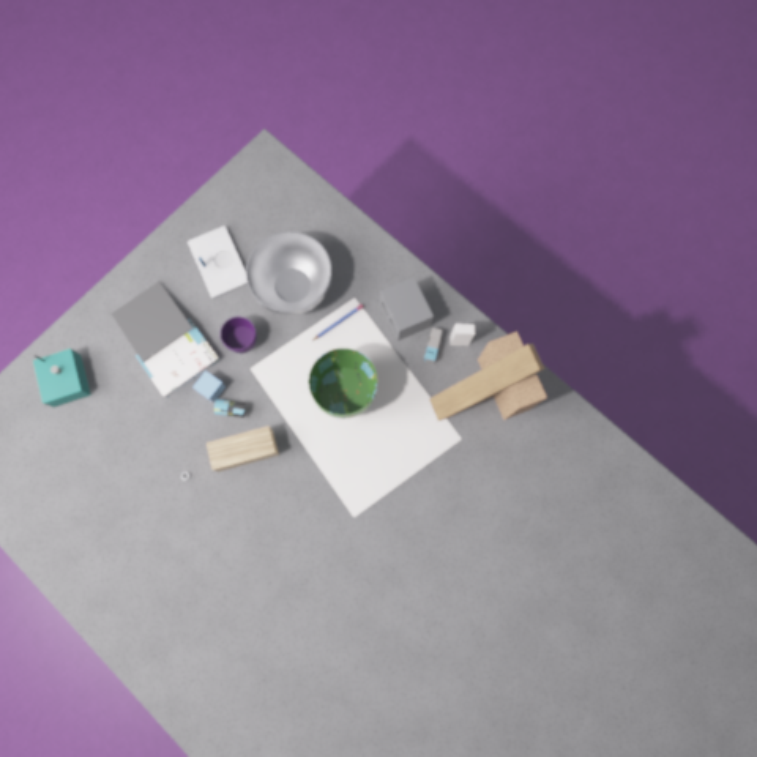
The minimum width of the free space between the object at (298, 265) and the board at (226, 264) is 2.0 cm.
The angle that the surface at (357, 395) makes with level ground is 0°.
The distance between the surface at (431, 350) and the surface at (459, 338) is 5.3 cm.
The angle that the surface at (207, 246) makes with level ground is 1°.
